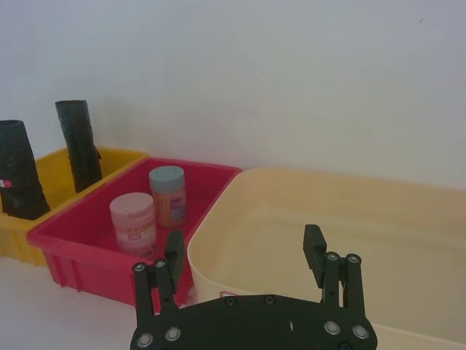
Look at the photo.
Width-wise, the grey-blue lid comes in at 5cm.
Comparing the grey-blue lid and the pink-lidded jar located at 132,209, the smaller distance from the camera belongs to the pink-lidded jar.
